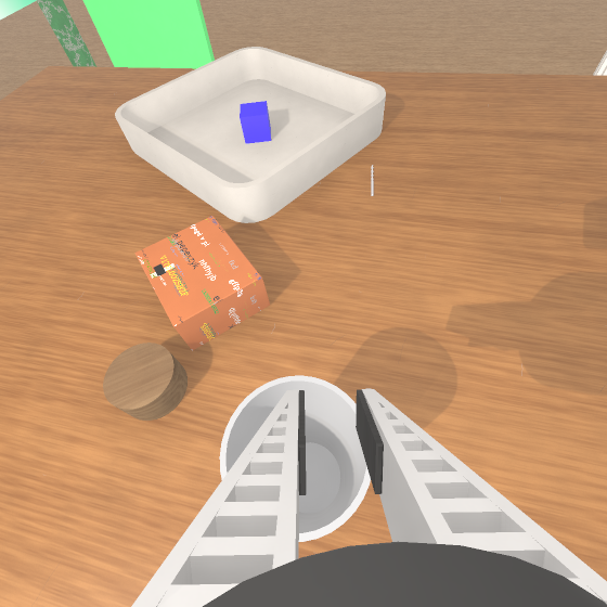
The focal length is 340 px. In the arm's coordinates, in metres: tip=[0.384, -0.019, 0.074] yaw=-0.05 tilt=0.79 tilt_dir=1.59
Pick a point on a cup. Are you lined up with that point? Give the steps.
Cup: pixel (323, 450)
Going straight down, the gripper lands at: (332, 468)
Error right in the image ≈ -0.006 m
Error up in the image ≈ 0.013 m
Image right, in the arm's axes = (cos(yaw), sin(yaw)) = (cos(-0.05), sin(-0.05)) = (0.999, -0.050)
Image up, in the arm's axes = (-sin(yaw), cos(yaw)) = (0.050, 0.999)
Move = error right × image right + error up × image up = -0.006 × (0.999, -0.050) + 0.013 × (0.050, 0.999) = (-0.005, 0.013) m
Target = tip + move = (0.384, -0.019) + (-0.005, 0.013) = (0.379, -0.006) m
Distance to move = √((-0.005)² + 0.013²) = 0.014 m
Lined up (within 0.02 m)? 0.014 < 0.02, so yes
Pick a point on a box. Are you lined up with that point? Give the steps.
Box: pixel (203, 281)
Going straight down, the gripper lands at: (332, 468)
Error right in the image ≈ -0.104 m
Error up in the image ≈ 0.147 m
Image right, in the arm's axes = (cos(yaw), sin(yaw)) = (cos(-0.05), sin(-0.05)) = (0.999, -0.050)
Image up, in the arm's axes = (-sin(yaw), cos(yaw)) = (0.050, 0.999)
Move = error right × image right + error up × image up = -0.104 × (0.999, -0.050) + 0.147 × (0.050, 0.999) = (-0.097, 0.152) m
Target = tip + move = (0.384, -0.019) + (-0.097, 0.152) = (0.287, 0.133) m
Distance to move = √((-0.097)² + 0.152²) = 0.180 m
Lined up (within 0.02 m)? 0.180 ≥ 0.02, so no
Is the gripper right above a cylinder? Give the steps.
Cylinder: pixel (145, 382)
Going straight down, the gripper lands at: (332, 468)
Error right in the image ≈ -0.142 m
Error up in the image ≈ 0.061 m
Image right, in the arm's axes = (cos(yaw), sin(yaw)) = (cos(-0.05), sin(-0.05)) = (0.999, -0.050)
Image up, in the arm's axes = (-sin(yaw), cos(yaw)) = (0.050, 0.999)
Move = error right × image right + error up × image up = -0.142 × (0.999, -0.050) + 0.061 × (0.050, 0.999) = (-0.139, 0.068) m
Target = tip + move = (0.384, -0.019) + (-0.139, 0.068) = (0.245, 0.049) m
Distance to move = √((-0.139)² + 0.068²) = 0.155 m
Lined up (within 0.02 m)? 0.155 ≥ 0.02, so no
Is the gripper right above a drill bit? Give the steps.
Drill bit: pixel (372, 182)
Going straight down, the gripper lands at: (332, 468)
Error right in the image ≈ 0.070 m
Error up in the image ≈ 0.324 m
Image right, in the arm's axes = (cos(yaw), sin(yaw)) = (cos(-0.05), sin(-0.05)) = (0.999, -0.050)
Image up, in the arm's axes = (-sin(yaw), cos(yaw)) = (0.050, 0.999)
Move = error right × image right + error up × image up = 0.070 × (0.999, -0.050) + 0.324 × (0.050, 0.999) = (0.086, 0.320) m
Target = tip + move = (0.384, -0.019) + (0.086, 0.320) = (0.470, 0.301) m
Distance to move = √(0.086² + 0.320²) = 0.331 m
Lined up (within 0.02 m)? 0.331 ≥ 0.02, so no
